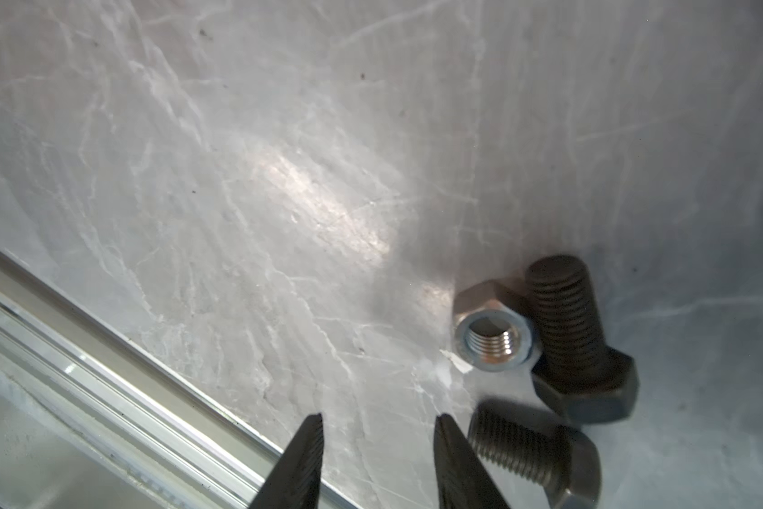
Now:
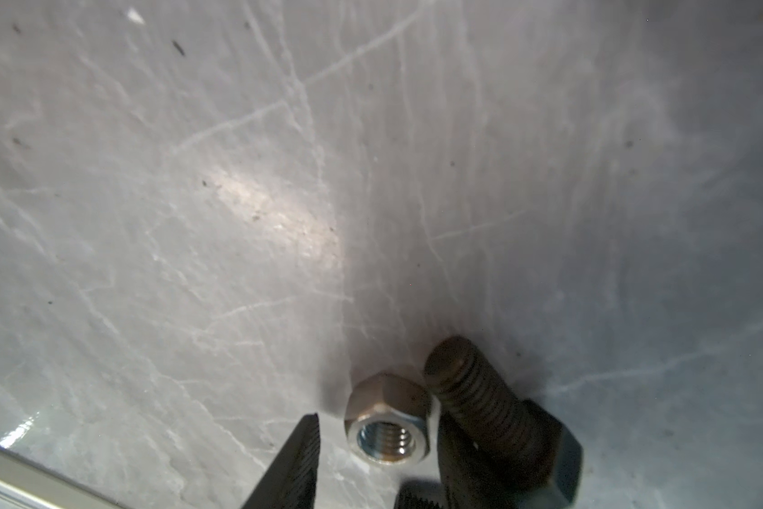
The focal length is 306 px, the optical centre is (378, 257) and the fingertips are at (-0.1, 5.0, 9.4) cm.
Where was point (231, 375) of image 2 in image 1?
[340, 274]
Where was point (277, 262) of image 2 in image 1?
[413, 159]
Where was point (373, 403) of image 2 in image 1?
[484, 300]
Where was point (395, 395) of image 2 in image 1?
[504, 297]
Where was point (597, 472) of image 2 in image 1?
[688, 409]
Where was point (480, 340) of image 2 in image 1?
[597, 252]
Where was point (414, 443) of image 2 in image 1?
[517, 346]
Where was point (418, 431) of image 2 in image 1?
[525, 330]
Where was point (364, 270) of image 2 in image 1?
[496, 171]
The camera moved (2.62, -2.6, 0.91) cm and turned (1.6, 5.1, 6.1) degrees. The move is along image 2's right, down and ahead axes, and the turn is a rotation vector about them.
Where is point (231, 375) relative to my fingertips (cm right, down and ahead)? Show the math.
In image 1: (340, 274)
Lens distortion: small
With the camera's turn undone = (340, 274) rotated by (-1.6, -5.1, -6.1) degrees = (314, 288)
Parallax in y = 288 − 375 = -87 px
Pixels from centre = 288 − 257 = 31 px
Depth = (focal length × move down − pixels from centre × move ahead) ÷ parallax = (306 × (-2.6) − 31 × 0.91) ÷ (-87) = (-795.6 − 28.21) ÷ (-87) = -823.81 ÷ (-87) = 9.5 cm
Right of the camera ≈ -4.6 cm
Down from the camera ≈ 3.4 cm
Offset = (right, down, depth) − fingertips = (-4.6, 3.4, 9.5) − (-0.1, 5.0, 9.4) = (-4.5, -1.6, 0.1) cm
Between the fingers? maybe
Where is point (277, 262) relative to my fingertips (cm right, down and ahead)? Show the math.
In image 1: (413, 159)
Lens distortion: small
With the camera's turn undone = (413, 159) rotated by (-1.6, -5.1, -6.1) degrees = (375, 167)
Parallax in x = 375 − 277 = 98 px
Pixels from centre = 375 − 378 = -3 px
Depth = (focal length × move right − pixels from centre × move ahead) ÷ parallax = (306 × 2.62 − (-3) × 0.91) ÷ 98 = (801.72 − (-2.73)) ÷ 98 = 804.45 ÷ 98 = 8.2 cm
Right of the camera = (x − centre x) × depth ÷ focal length = (277 − 378) × 8.2 ÷ 306 = -2.7 cm
Down from the camera = (y − centre y) × depth ÷ focal length = (262 − 257) × 8.2 ÷ 306 = 0.1 cm
Offset = (right, down, depth) − fingertips = (-2.7, 0.1, 8.2) − (-0.1, 5.0, 9.4) = (-2.6, -4.9, -1.2) cm
Between the fingers? no
